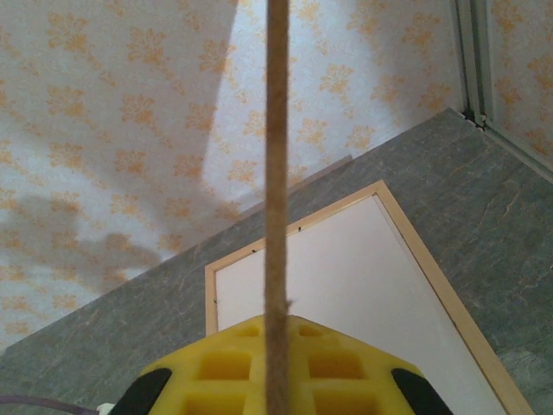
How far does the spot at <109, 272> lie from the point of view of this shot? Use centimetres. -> 70.3 centimetres
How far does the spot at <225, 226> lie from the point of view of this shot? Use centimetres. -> 68.8 centimetres
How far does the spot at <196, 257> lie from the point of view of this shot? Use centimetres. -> 67.4 centimetres
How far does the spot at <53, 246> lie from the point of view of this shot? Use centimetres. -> 63.5 centimetres
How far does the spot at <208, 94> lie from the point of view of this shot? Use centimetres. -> 51.1 centimetres
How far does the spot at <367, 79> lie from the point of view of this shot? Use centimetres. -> 54.6 centimetres
